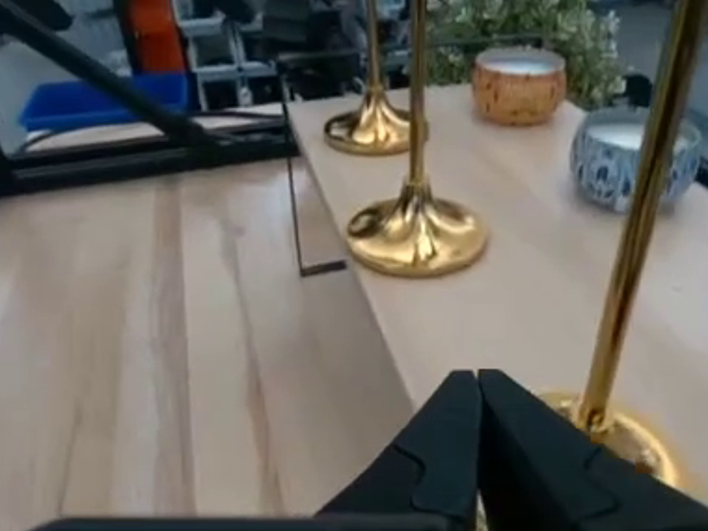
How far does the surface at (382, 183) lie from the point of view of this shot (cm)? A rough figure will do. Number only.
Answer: 34
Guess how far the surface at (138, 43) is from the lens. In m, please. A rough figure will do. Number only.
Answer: 2.61
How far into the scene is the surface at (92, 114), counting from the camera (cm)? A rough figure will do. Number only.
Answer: 218
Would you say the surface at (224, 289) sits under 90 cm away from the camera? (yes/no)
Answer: Yes
